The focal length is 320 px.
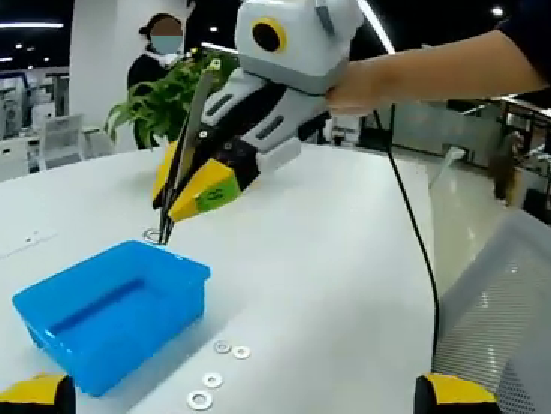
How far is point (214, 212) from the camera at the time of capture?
609 mm

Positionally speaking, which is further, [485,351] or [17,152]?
[17,152]

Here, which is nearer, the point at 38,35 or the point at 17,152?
the point at 17,152

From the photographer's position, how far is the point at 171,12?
10.266ft

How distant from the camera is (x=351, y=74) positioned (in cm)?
23.8

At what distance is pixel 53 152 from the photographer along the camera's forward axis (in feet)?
7.543

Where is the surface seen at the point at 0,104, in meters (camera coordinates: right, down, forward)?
(-2.748, -1.165, 2.201)

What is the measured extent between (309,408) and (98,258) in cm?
25.8

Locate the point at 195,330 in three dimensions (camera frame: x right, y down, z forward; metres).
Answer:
(-0.077, 0.120, 0.284)

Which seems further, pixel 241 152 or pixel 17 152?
pixel 17 152

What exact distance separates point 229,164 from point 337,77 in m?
0.105

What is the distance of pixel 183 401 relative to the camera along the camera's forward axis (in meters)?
0.201

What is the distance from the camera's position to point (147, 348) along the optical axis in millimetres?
235

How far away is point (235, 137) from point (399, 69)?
0.539 feet

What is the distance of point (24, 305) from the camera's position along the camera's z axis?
210 mm

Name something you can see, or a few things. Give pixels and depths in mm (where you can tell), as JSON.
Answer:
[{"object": "container", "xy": [110, 303], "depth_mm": 299}, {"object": "mesh chair", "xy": [535, 342]}]

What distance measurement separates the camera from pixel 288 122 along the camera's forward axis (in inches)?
8.26

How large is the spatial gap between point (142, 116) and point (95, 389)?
0.640m
